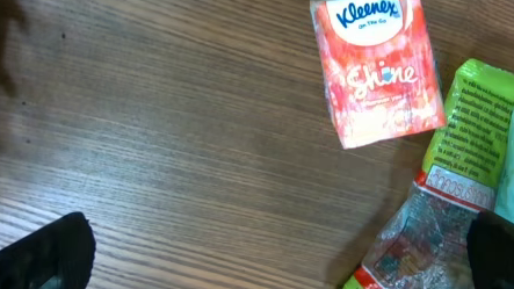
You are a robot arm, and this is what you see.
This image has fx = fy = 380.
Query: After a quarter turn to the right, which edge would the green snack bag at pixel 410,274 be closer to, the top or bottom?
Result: bottom
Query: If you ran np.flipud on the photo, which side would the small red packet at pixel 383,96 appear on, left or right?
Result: right
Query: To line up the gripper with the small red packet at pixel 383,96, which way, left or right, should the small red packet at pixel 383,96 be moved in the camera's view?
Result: left
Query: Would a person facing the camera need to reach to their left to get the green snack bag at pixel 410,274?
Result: yes
